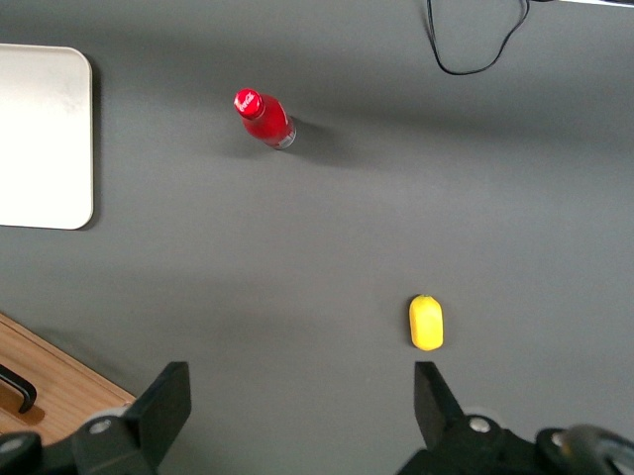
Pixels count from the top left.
Input: Need depth of point (252, 383) from the camera. Report lengths in centimetres.
Output: Roughly 61.8 centimetres.
Input: is point (395, 439) further away than 90 centimetres from cam
Yes or no?
Output: No.
Input: Point (139, 66) is how far from point (545, 229), in centimetres?
Output: Roughly 62.6 centimetres.
Input: Give me the range from the camera to point (354, 396). Report lengths in centimetres.
Output: Roughly 61.7 centimetres.
Input: What's the depth of point (545, 229) in this frame, in centimetres?
Output: Roughly 57.6 centimetres.
